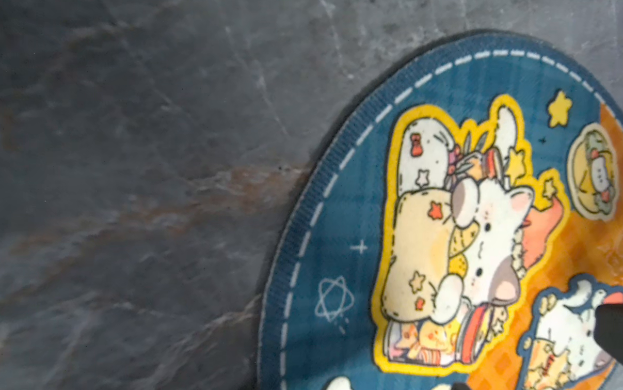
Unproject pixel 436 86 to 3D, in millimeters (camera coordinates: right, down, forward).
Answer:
(37, -30, 101)

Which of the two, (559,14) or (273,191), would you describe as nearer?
(273,191)

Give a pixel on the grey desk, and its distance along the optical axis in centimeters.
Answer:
[61, 170], 7.4 centimeters

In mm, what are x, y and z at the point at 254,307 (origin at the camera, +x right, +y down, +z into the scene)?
(-15, 28, 93)

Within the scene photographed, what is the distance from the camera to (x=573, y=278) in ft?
0.452

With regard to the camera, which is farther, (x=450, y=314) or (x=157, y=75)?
(x=450, y=314)

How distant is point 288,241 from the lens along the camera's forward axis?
3.64 inches

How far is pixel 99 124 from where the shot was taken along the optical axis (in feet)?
0.248

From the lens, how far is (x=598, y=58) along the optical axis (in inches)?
5.06

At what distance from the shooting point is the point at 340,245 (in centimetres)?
9.7

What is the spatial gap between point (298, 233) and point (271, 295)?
0.017m

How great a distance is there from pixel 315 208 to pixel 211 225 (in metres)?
0.026

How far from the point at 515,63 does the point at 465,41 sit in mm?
22

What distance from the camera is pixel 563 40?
120mm

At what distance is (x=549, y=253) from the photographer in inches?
5.10

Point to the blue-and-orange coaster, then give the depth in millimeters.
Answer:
(452, 246), 111 millimeters

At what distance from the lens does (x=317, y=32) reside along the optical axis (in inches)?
3.48

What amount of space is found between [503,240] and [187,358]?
0.107 metres

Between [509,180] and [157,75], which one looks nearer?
[157,75]
